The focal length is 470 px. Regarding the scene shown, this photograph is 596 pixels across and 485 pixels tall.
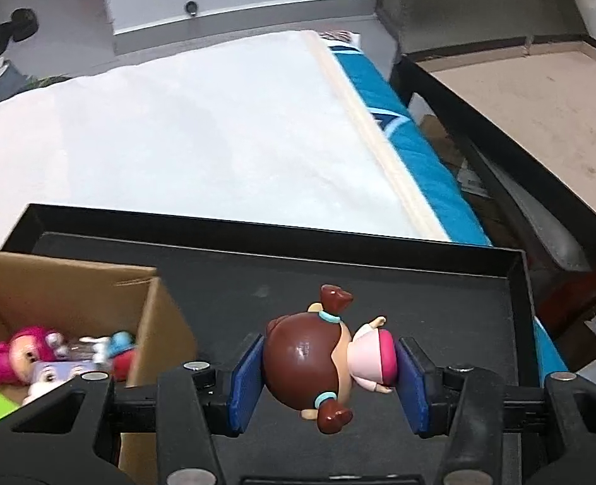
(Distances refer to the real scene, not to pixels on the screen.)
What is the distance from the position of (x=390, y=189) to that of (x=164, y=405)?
0.349 m

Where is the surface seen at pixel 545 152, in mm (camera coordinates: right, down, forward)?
(277, -100, 470)

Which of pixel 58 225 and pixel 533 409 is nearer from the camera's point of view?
pixel 533 409

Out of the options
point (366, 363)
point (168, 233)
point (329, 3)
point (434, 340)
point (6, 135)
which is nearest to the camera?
point (366, 363)

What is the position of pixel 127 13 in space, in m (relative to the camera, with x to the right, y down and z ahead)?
(-0.573, -0.745, 1.352)

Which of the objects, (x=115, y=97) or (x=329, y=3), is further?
(x=329, y=3)

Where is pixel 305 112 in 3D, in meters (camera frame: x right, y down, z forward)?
(0.007, -0.133, 0.471)

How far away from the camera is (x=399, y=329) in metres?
0.328

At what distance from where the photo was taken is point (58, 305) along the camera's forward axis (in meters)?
0.278

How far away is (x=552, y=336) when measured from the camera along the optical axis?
2.054 feet

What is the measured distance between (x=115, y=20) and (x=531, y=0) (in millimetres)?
1272

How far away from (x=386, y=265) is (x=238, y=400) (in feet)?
0.885

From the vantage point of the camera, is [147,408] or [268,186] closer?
[147,408]

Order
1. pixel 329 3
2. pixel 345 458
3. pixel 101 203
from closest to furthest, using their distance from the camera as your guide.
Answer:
1. pixel 345 458
2. pixel 101 203
3. pixel 329 3

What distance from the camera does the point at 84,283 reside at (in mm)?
258

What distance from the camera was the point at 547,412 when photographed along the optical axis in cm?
7.8

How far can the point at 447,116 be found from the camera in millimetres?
504

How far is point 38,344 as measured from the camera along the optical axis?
277 millimetres

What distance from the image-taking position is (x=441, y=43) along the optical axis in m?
0.648

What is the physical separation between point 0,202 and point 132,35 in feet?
3.961

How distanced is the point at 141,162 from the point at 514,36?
545 millimetres

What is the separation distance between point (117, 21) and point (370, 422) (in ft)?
4.968

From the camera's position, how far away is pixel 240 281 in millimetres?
356
